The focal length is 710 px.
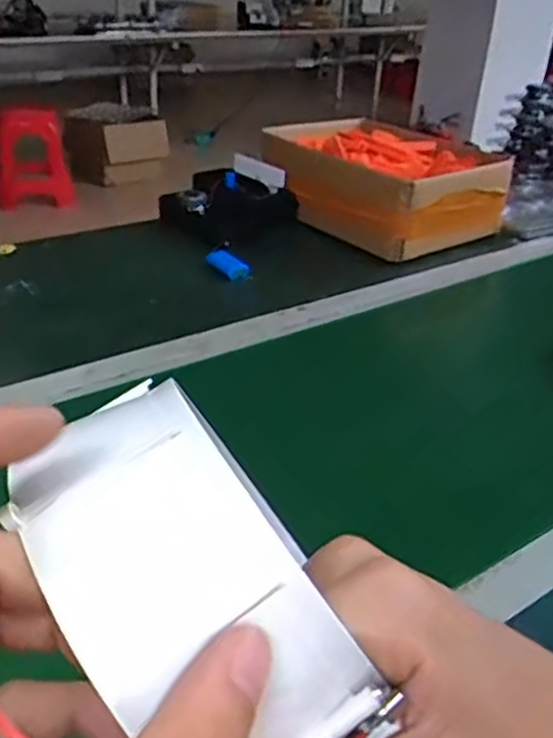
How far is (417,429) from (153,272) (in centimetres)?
43.7

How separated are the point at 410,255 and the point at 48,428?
0.960m

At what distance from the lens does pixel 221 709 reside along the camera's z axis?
0.463ft

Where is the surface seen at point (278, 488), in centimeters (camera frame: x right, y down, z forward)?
(0.2, 17.3, 104.4)

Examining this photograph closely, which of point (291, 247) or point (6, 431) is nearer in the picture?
point (6, 431)

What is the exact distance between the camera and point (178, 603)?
16.2cm

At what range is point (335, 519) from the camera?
1.034m

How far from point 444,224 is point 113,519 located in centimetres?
96.4

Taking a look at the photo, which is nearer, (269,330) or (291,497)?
(269,330)

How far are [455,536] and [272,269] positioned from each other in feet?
1.566

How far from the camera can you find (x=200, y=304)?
1007mm

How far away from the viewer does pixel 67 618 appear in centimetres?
15.7

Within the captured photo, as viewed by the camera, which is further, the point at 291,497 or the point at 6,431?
the point at 291,497

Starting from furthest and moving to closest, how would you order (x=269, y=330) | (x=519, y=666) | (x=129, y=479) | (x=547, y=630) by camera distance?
(x=269, y=330) → (x=547, y=630) → (x=519, y=666) → (x=129, y=479)

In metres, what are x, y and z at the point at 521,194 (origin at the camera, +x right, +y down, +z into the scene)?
(0.450, -0.322, 1.319)

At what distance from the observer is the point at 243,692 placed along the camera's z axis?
0.484 ft

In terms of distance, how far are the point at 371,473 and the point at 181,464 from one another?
838 millimetres

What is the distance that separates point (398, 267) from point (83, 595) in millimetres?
975

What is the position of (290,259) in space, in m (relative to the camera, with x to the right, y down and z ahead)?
(0.022, -0.175, 1.130)

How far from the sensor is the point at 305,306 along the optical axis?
0.956m

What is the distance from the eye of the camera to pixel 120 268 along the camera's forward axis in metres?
1.053

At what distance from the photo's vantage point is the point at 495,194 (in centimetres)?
110.4

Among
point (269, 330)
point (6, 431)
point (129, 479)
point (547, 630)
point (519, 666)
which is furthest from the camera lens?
point (269, 330)
